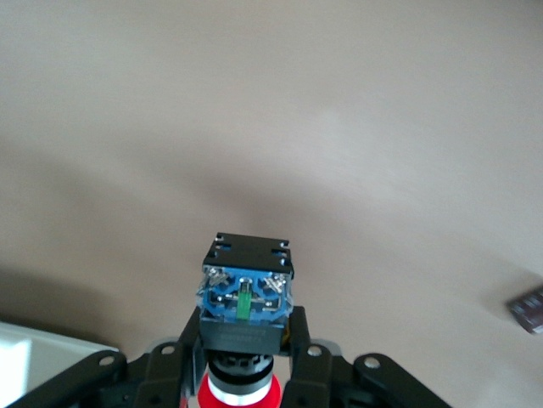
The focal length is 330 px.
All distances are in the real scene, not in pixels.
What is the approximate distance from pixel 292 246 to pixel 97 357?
25.5 cm

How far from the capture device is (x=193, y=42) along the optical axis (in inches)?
13.29

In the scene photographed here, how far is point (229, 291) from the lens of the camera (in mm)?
133

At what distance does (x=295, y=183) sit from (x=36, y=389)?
0.905 feet

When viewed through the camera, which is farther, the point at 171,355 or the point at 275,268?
the point at 275,268

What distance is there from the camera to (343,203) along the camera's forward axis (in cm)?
34.2

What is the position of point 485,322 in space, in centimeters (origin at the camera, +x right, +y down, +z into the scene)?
(22.3, 12.3, 34.1)

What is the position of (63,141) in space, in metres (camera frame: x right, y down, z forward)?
(-0.235, -0.071, 0.363)

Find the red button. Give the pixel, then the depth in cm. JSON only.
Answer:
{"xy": [241, 297], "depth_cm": 13.2}

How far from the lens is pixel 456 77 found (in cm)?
31.7

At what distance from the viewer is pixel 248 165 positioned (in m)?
0.35

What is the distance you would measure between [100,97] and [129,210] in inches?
4.96

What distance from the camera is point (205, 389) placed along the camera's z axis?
0.512ft

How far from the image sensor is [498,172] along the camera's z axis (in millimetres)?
323

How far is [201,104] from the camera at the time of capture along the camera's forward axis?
1.128 feet

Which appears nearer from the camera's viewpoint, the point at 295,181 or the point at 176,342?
the point at 176,342

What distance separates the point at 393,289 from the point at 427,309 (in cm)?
4.2

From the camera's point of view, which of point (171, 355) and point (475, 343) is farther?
point (475, 343)
